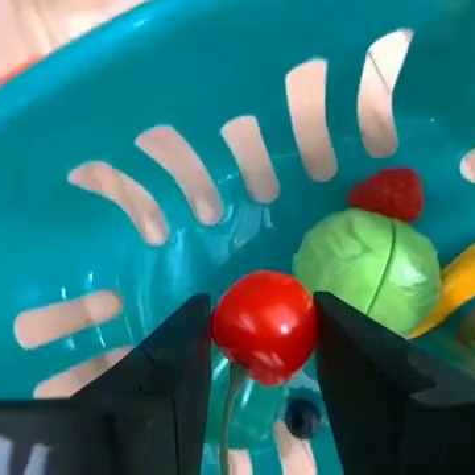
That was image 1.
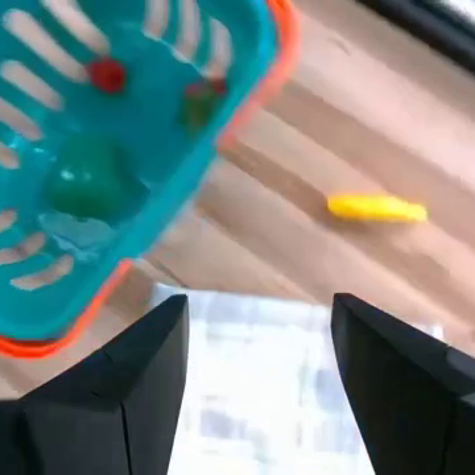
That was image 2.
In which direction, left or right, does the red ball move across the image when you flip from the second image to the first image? right
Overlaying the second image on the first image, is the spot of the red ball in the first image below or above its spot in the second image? below
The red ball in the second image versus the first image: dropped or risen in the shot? risen
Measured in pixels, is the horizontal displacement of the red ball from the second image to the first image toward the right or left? right
